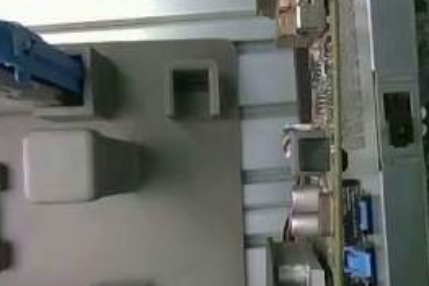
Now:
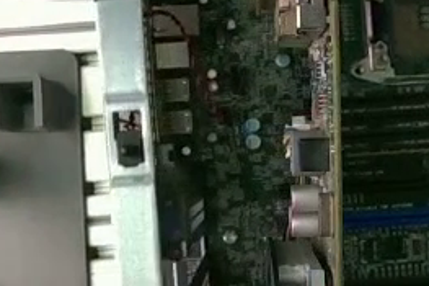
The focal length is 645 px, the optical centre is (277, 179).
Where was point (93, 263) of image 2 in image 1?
[249, 252]
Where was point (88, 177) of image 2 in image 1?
[245, 165]
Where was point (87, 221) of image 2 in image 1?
[244, 210]
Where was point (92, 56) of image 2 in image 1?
[250, 45]
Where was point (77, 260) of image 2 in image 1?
[234, 249]
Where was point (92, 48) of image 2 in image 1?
[256, 37]
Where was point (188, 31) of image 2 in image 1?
hidden
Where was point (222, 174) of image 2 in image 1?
hidden
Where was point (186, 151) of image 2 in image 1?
hidden
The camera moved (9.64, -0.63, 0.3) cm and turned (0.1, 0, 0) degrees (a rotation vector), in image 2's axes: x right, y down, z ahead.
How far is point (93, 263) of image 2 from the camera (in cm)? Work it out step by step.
Match in image 1: (249, 252)
Lens distortion: small
With the camera's turn undone = (249, 252) rotated by (-0.1, 0, 0) degrees = (249, 253)
Disparity in x = 249 - 93 = 156 px
Pixels from centre = 249 - 277 = -28 px
Depth = (focal length * move right - pixels from centre * move ahead) / disparity = (645 * 9.64 - (-28) * 0.3) / 156 = (6217.8 - (-8.4)) / 156 = 6226.2 / 156 = 39.9 cm
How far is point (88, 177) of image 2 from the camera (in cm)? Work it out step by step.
Match in image 1: (245, 165)
Lens distortion: small
With the camera's turn undone = (245, 165) rotated by (-0.1, 0, 0) degrees = (245, 166)
Disparity in x = 245 - 88 = 157 px
Pixels from centre = 245 - 277 = -32 px
Depth = (focal length * move right - pixels from centre * move ahead) / disparity = (645 * 9.64 - (-32) * 0.3) / 157 = (6217.8 - (-9.6)) / 157 = 6227.4 / 157 = 39.7 cm
